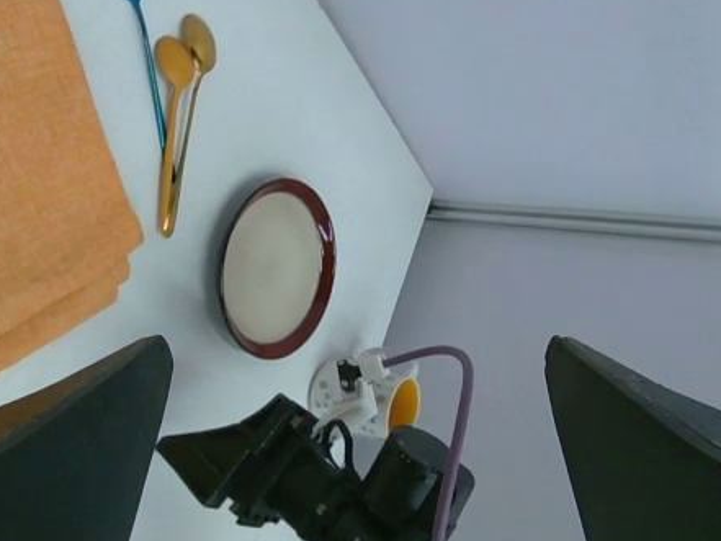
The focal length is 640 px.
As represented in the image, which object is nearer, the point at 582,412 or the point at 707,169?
the point at 582,412

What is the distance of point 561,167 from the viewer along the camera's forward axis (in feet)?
2.923

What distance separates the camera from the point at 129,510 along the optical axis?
0.126 meters

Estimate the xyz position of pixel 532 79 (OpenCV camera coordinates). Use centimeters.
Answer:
(19.7, -22.2, 75.0)

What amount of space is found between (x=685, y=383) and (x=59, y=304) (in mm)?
741

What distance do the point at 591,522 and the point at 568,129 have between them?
2.486 ft

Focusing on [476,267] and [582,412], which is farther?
[476,267]

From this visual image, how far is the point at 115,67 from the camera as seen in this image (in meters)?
0.526

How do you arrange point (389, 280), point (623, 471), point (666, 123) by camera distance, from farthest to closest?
point (389, 280)
point (666, 123)
point (623, 471)

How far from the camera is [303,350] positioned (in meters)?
0.792

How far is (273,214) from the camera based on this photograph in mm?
710

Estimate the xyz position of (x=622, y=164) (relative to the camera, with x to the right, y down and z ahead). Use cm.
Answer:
(33.8, -13.8, 83.7)

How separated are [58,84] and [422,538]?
1.365 ft

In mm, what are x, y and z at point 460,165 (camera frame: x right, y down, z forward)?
(147, -157, 976)

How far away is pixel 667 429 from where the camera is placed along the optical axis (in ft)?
0.297

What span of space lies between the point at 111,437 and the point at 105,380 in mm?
11

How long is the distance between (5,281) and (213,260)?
0.709ft

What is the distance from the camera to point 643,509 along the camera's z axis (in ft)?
0.321

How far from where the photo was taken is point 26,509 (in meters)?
0.087

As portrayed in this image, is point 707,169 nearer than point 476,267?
Yes

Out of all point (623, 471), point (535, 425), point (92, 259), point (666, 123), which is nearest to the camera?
point (623, 471)

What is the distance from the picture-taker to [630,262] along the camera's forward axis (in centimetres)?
92.7

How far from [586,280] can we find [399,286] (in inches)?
10.87
